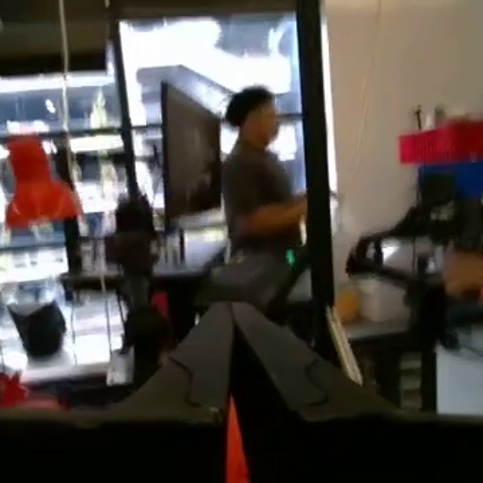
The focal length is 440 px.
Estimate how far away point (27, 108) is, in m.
3.299
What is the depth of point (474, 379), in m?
2.404
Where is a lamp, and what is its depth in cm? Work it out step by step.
Location: (46, 201)
Endpoints: (28, 137), (44, 220)
Size in the image = sqrt((44 - 28)^2 + (220 - 137)^2) = 85 px
Physical size: about 12.9 cm
Depth = focal length * physical size / size in the image = 440 * 12.9 / 85 = 66.8 cm
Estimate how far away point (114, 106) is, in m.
3.391
